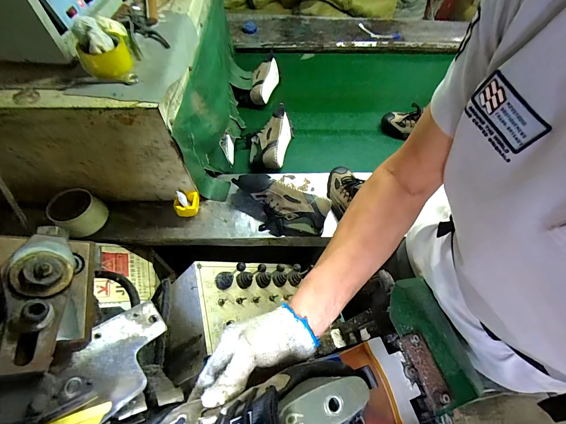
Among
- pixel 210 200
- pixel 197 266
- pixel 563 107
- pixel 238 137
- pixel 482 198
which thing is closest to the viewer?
pixel 563 107

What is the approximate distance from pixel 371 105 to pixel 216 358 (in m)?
1.215

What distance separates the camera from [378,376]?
36.0 centimetres

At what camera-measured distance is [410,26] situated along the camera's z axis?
1.314 metres

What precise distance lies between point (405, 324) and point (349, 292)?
0.385ft

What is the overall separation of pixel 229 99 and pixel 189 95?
31.2 cm

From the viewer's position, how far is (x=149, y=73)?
0.620 metres

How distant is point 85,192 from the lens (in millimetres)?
757

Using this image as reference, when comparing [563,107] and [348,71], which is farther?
[348,71]

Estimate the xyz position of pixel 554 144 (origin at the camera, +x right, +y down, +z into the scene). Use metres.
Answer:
(0.186, -0.046, 0.190)

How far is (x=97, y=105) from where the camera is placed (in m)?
0.582

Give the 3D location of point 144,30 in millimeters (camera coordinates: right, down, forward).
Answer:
(-345, -454, 717)

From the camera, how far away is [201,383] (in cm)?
32.9

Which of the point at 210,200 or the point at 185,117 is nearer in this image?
the point at 185,117

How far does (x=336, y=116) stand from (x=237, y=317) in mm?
834

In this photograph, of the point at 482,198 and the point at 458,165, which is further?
the point at 458,165

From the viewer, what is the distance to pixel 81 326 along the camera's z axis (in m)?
0.264

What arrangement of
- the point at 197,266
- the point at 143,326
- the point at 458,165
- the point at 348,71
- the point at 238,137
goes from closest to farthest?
1. the point at 458,165
2. the point at 143,326
3. the point at 197,266
4. the point at 238,137
5. the point at 348,71

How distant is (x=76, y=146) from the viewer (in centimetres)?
66.6

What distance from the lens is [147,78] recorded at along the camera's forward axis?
24.15 inches

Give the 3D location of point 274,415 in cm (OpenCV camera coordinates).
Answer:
(-0.7, 16.6, 23.3)

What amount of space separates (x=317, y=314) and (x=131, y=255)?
0.675 meters

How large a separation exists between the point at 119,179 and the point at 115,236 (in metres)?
0.169
